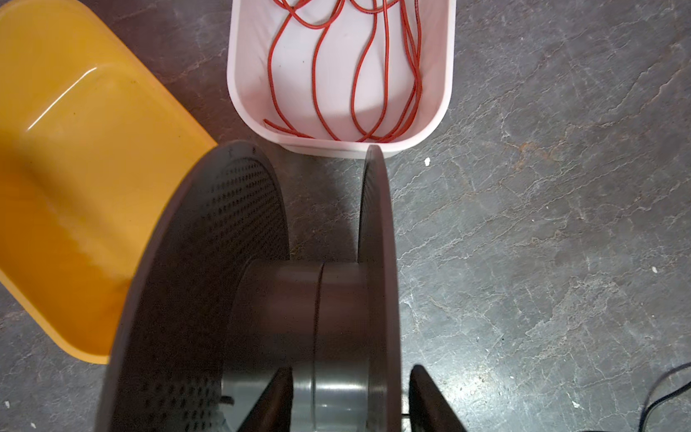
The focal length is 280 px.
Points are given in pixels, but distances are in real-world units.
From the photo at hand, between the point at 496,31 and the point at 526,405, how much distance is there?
1.092 feet

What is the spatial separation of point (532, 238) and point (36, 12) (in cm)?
44.1

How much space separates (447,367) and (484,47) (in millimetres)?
288

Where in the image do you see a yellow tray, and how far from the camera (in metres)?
(61, 168), 0.265 metres

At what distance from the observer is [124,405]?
2.78 inches

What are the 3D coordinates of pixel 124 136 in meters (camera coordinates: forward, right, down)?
(0.268, -0.206, -0.069)

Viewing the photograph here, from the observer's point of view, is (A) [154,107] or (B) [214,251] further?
(A) [154,107]

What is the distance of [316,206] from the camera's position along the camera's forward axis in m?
0.265

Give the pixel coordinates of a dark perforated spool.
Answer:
(256, 297)

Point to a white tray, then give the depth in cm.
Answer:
(343, 148), 20.3 cm

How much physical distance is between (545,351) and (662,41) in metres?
0.309

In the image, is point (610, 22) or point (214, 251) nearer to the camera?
point (214, 251)

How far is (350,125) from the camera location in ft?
0.879

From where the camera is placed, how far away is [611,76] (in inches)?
10.83

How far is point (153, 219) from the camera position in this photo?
0.859 ft

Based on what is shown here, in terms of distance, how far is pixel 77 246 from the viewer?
0.831ft

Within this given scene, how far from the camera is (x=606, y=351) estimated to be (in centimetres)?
25.4

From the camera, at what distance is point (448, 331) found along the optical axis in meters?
0.256

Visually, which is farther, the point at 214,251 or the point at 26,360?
the point at 26,360

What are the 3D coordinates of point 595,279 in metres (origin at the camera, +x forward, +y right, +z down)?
(0.259, 0.234, 0.056)
